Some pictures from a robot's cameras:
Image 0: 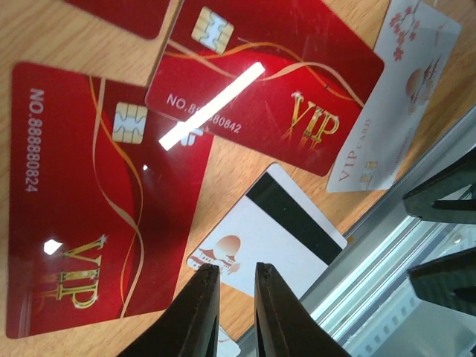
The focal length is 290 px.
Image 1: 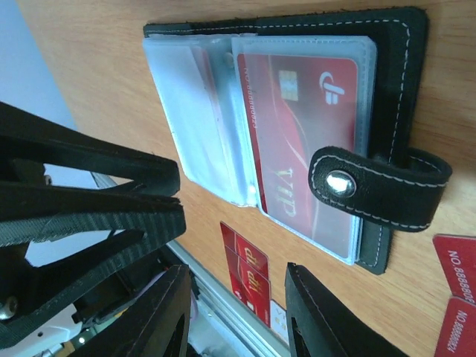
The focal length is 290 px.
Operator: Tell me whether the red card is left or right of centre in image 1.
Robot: right
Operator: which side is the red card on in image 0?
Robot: left
